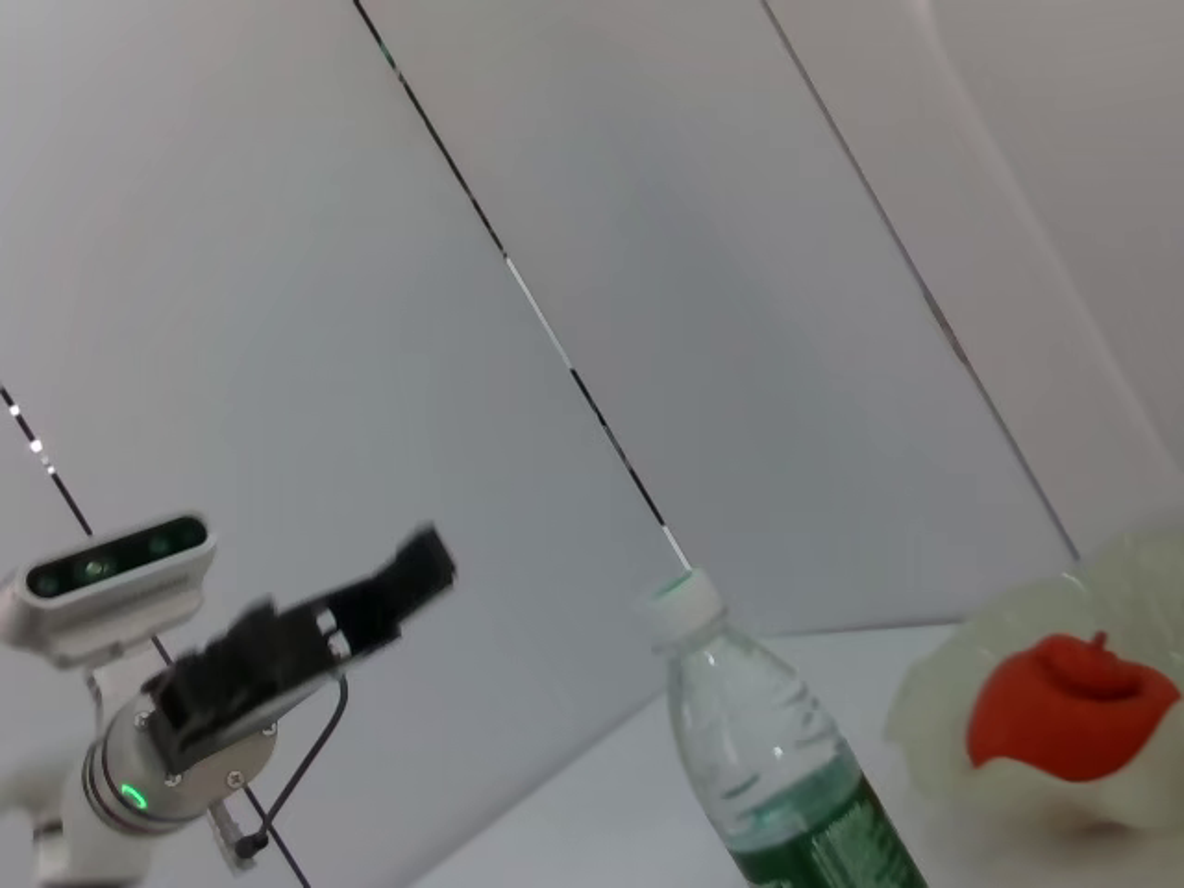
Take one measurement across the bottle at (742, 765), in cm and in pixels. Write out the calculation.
Physical size: about 5.7 cm
Edge pixels: (695, 792), (829, 716)
Apparent size = sqrt((829 - 695)^2 + (792 - 716)^2) = 154 px
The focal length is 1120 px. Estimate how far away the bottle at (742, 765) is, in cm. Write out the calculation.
Distance from the camera = focal length * physical size / apparent size = 1120 * 5.7 / 154 = 41.5 cm
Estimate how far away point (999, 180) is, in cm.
57.9
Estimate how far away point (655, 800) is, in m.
0.760
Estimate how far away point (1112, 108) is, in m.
0.512
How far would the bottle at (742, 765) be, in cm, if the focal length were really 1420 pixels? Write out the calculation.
Distance from the camera = focal length * physical size / apparent size = 1420 * 5.7 / 154 = 52.6 cm
